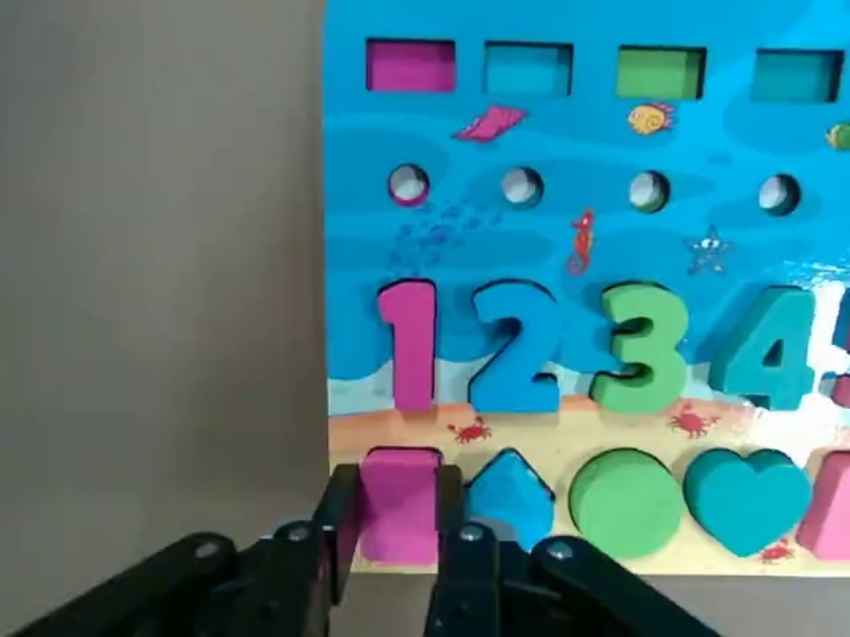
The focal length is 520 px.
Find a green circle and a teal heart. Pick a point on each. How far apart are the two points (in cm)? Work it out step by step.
Green circle: pixel (624, 502), depth ~ 15.8 cm
Teal heart: pixel (747, 494), depth ~ 15.7 cm
Offset in the image plane ~ 3.8 cm
Depth offset = 15.8 - 15.7 = 0.1 cm
Distance = sqrt(offset in the image plane**2 + depth offset**2) = sqrt(3.8**2 + 0.1**2) = 3.8 cm
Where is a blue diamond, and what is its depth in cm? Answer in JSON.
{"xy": [517, 491], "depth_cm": 15.8}
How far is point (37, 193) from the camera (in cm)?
14.9
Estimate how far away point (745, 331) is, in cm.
15.0
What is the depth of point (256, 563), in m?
0.100
